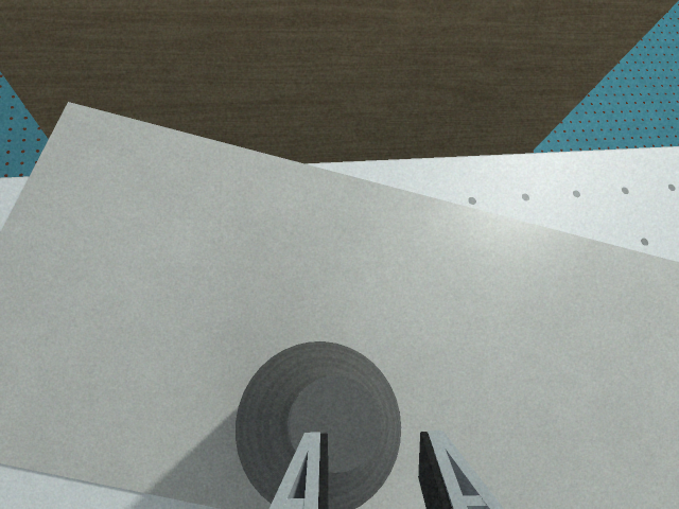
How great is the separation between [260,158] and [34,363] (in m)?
0.189

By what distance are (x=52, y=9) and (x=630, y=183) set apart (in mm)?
652

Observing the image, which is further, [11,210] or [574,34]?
[574,34]

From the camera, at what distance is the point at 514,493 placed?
29.1 cm

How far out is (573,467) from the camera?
0.992ft

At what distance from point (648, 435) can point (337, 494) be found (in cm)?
25.1

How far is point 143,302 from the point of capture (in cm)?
29.6

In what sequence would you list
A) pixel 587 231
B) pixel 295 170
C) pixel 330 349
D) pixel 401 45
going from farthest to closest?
pixel 401 45, pixel 587 231, pixel 295 170, pixel 330 349

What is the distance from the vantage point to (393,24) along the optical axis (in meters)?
0.675

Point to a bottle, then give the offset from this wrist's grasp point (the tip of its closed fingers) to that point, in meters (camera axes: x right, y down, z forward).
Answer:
(321, 414), offset (-0.014, 0.004, 0.041)

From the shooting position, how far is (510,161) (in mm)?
380

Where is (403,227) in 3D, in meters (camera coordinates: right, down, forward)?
(0.046, -0.019, 0.343)

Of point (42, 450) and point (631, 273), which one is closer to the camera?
point (42, 450)

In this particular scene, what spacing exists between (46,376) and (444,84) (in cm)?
73.6

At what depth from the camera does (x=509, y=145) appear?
1.051 meters

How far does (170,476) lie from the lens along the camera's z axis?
0.872ft

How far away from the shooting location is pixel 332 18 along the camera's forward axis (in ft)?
2.127

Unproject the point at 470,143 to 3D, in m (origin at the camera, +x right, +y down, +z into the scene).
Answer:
(0.278, -0.235, 1.018)
